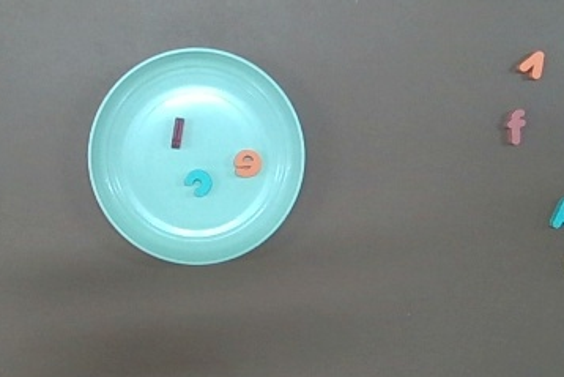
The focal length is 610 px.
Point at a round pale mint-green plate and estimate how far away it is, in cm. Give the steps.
Location: (233, 111)
Opposite edges: (120, 80), (272, 232)
Apparent size = √((272 - 120)² + (232 - 80)²) = 215 px
Actual size ≈ 19.8 cm
Depth = focal length · actual size / apparent size = 610 · 19.8 / 215 = 56.2 cm
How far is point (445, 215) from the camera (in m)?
0.599
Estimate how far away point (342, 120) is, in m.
0.581
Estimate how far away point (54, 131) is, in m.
0.574
